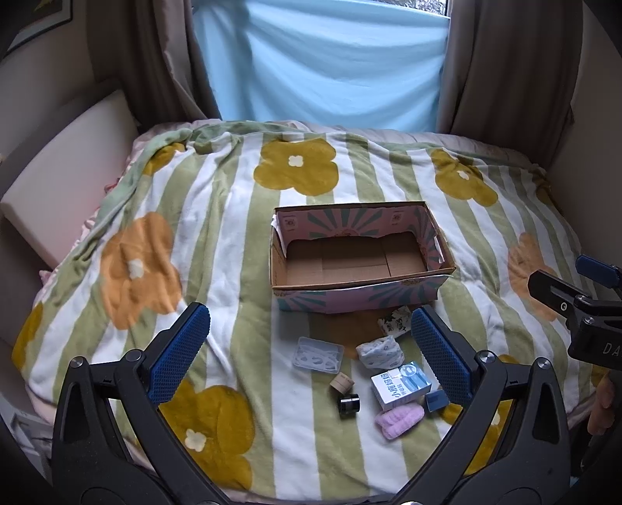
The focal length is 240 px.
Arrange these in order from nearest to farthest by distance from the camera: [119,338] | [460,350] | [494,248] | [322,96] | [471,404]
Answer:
[471,404] → [460,350] → [119,338] → [494,248] → [322,96]

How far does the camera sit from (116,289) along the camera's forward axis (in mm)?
399

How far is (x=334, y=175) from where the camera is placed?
657mm

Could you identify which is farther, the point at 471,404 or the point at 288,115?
the point at 288,115

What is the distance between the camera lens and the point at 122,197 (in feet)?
1.59

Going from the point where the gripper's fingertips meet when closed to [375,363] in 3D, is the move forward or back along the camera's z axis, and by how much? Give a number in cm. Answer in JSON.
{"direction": "forward", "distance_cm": 22.4}

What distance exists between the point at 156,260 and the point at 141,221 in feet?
0.36

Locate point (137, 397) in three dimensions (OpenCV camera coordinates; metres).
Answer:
(-0.051, 0.047, 0.045)

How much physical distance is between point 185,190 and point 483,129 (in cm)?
120.1

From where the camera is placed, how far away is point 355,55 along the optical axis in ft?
2.57

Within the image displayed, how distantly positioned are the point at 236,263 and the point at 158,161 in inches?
15.63

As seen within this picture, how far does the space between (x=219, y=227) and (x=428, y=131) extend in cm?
107.9

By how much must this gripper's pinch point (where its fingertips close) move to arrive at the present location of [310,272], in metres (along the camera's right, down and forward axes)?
(-0.002, 0.034, 0.355)

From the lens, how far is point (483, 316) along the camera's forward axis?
37.1 centimetres

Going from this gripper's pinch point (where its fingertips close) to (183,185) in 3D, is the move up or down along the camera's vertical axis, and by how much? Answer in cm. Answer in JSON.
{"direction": "up", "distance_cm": 17.1}

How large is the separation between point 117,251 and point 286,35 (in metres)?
0.99

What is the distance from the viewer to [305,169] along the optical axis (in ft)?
2.20

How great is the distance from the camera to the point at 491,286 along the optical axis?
1.461 feet

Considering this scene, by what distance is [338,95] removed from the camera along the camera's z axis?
947 millimetres

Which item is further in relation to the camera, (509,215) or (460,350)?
(509,215)

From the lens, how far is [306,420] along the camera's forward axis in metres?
0.31

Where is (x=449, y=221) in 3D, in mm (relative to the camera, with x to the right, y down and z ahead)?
(373, -47, 567)

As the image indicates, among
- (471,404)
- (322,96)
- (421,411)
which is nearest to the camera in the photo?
(471,404)

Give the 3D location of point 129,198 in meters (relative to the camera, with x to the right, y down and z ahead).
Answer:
(-0.487, -0.108, 0.504)

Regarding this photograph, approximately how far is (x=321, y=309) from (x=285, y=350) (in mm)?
101

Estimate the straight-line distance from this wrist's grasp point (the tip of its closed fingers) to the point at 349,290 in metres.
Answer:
0.25

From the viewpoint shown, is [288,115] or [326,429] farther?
[288,115]
